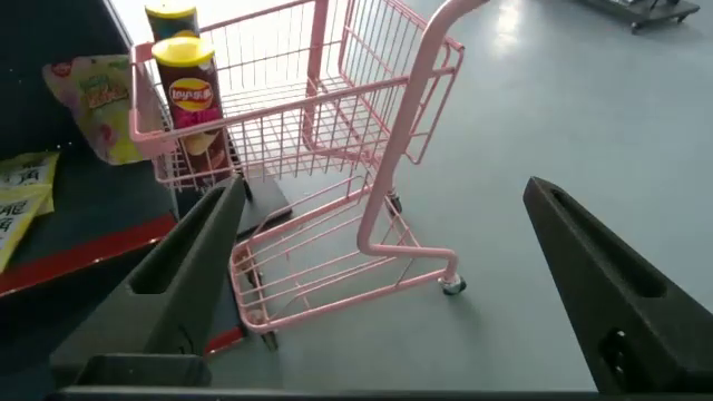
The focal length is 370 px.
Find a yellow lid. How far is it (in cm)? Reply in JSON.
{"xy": [179, 50], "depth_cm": 43.5}
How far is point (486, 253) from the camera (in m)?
1.21
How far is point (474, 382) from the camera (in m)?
0.95
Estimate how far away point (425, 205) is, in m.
1.34
